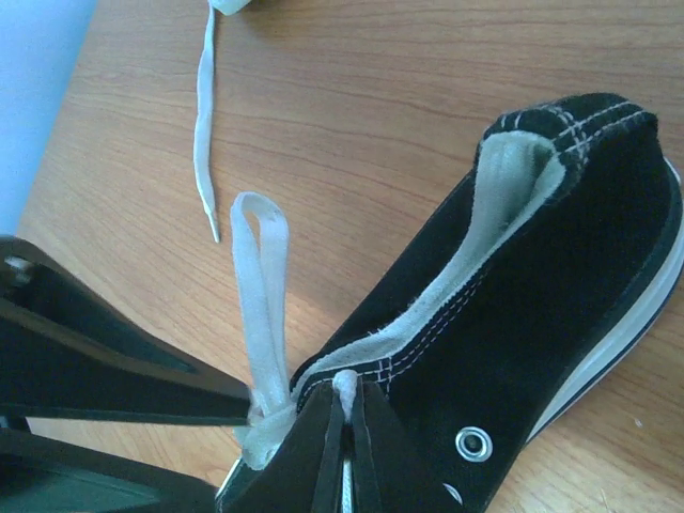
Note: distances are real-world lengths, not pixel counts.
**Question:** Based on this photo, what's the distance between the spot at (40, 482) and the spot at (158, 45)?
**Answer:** My estimate is 36.6 cm.

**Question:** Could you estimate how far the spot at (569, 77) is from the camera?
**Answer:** Estimated at 14.2 cm.

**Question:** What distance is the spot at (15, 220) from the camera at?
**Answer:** Maybe 53.3 cm.

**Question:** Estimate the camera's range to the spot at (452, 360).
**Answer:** The camera is 11.1 cm from the spot at (452, 360).

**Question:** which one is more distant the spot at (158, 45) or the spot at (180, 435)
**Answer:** The spot at (158, 45).

